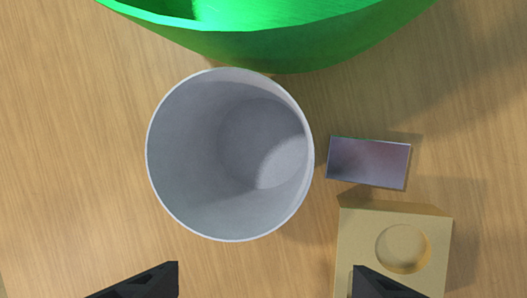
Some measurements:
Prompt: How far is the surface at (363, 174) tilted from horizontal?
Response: 0 degrees

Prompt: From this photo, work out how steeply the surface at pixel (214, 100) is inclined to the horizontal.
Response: 87 degrees

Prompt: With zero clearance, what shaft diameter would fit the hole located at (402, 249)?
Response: 0.032 m

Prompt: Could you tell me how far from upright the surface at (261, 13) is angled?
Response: 90 degrees

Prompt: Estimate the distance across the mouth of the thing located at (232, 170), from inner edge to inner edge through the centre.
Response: 0.076 m

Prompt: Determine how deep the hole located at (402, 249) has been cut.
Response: 0.007 m

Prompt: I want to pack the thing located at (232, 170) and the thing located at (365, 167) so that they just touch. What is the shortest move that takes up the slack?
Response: 0.014 m

